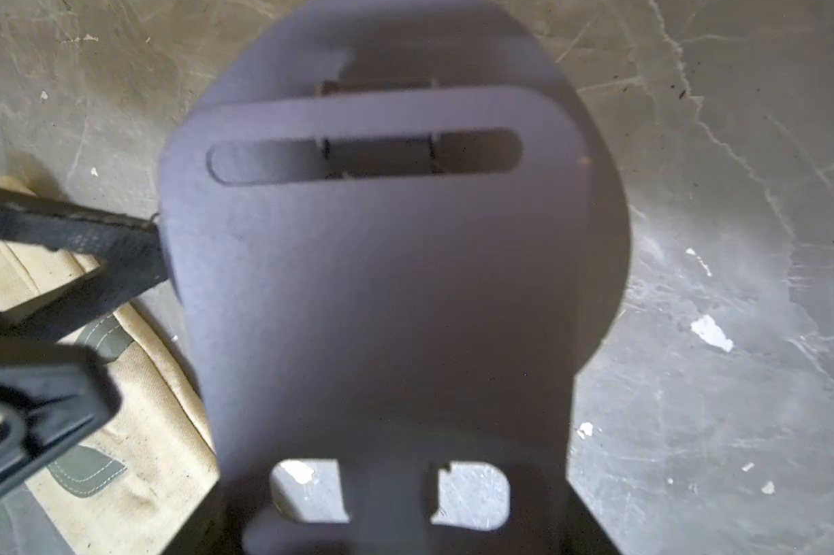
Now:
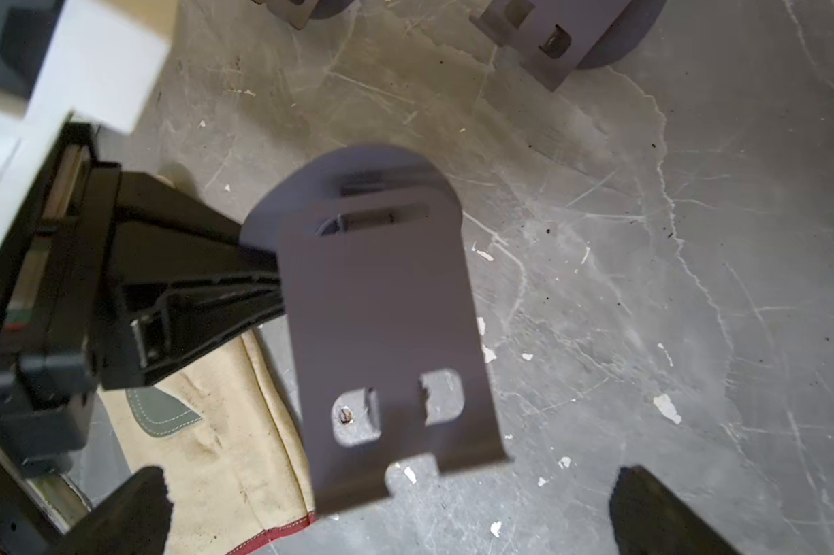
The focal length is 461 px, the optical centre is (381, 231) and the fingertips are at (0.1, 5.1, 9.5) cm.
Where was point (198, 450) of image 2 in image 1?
[134, 504]
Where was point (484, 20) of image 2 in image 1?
out of view
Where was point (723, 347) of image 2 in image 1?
[779, 234]
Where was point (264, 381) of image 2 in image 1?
[188, 402]
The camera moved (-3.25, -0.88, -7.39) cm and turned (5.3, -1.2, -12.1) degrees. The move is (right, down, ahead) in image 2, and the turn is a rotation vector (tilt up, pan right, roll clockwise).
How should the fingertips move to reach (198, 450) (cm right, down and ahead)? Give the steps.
In image 1: (134, 504)
Lens distortion: small
Corrected for the turn = (134, 504) rotated by (-5.3, 1.2, 12.1) degrees = (75, 500)
Disparity in x = 75 − 198 = -123 px
Pixels from centre = 75 − 381 = -306 px
Depth = (focal length × move right − pixels from centre × move ahead) / disparity = (461 × (-3.25) − (-306) × (-7.39)) / (-123) = (-1498.25 − 2261.34) / (-123) = -3759.59 / (-123) = 30.6 cm
Right of the camera ≈ -12.3 cm
Down from the camera ≈ 13.6 cm
From the fingertips = (right, down, depth) − fingertips = (-12.3, 13.6, 30.6) − (0.1, 5.1, 9.5) = (-12.4, 8.5, 21.1) cm
Between the fingers? no
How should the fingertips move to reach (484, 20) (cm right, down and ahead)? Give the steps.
In image 1: out of view, so can't triangulate
Estimated depth ≈ 25.7 cm
Right of the camera ≈ 5.7 cm
Down from the camera ≈ -11.0 cm
From the fingertips = (right, down, depth) − fingertips = (5.7, -11.0, 25.7) − (0.1, 5.1, 9.5) = (5.6, -16.1, 16.2) cm
Between the fingers? no
